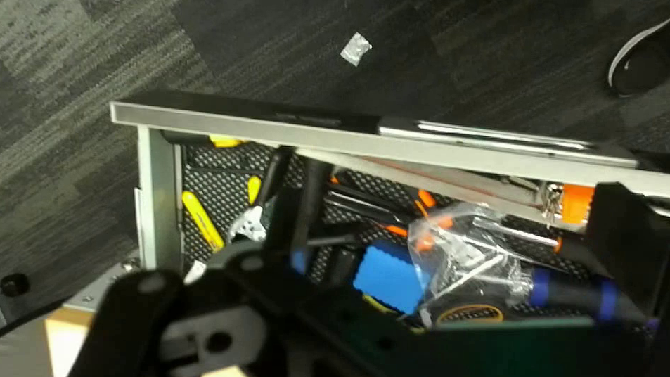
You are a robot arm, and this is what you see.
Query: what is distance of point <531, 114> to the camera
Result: It's 45.9 inches away.
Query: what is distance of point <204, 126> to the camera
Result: It's 18.1 inches away.
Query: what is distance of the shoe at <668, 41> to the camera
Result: It's 40.7 inches away.
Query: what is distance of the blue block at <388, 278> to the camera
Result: It's 19.2 inches away.
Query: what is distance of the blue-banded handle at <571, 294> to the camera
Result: It's 18.3 inches away.
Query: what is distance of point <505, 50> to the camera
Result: It's 45.0 inches away.
